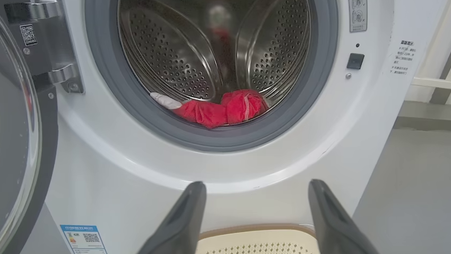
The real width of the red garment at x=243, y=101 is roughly 71 millimetres.
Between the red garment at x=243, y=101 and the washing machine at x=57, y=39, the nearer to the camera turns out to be the washing machine.
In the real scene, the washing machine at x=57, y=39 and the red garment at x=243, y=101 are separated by 283 millimetres, point to point.
